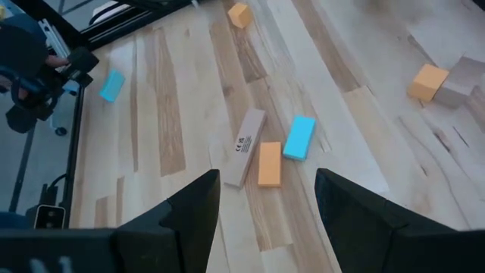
Relative to where the gripper currently aims, the orange block near [239, 12] lies 0.9 in to the left and 4.7 in up.
For the fingers to line up with the cyan block near [297, 145], the hand should shift 2.4 in to the right.
In the pointing direction, the distance still to close between the jaws and the long tan block near [251, 127] is 10.2 in.
The orange block near [239, 12] lies ahead of the gripper tips, along the gripper axis, by 16.9 in.
